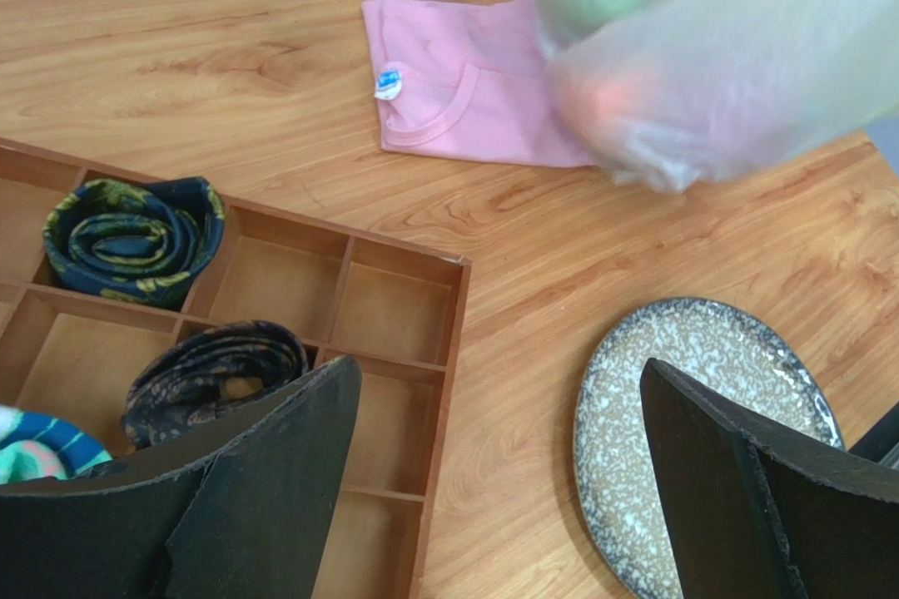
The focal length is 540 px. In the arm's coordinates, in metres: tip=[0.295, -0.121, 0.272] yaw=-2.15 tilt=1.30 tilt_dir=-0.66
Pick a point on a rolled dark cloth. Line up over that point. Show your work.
Rolled dark cloth: at (135, 240)
Going straight down, the gripper lands at: (393, 472)
Error right in the picture ≈ -0.179 m
Error up in the picture ≈ 0.126 m
Picture right, in the arm's axes = (cos(yaw), sin(yaw)) = (cos(-2.15), sin(-2.15)) = (-0.547, -0.837)
Picture up, in the arm's axes = (-sin(yaw), cos(yaw)) = (0.837, -0.547)
Move = error right · picture right + error up · picture up = -0.179 · (-0.547, -0.837) + 0.126 · (0.837, -0.547) = (0.203, 0.081) m
Goal = tip + move = (0.295, -0.121) + (0.203, 0.081) = (0.498, -0.040) m
Length of the move = √(0.203² + 0.081²) = 0.219 m
Lined up before the move (within 0.02 m)? 0.219 ≥ 0.02, so no
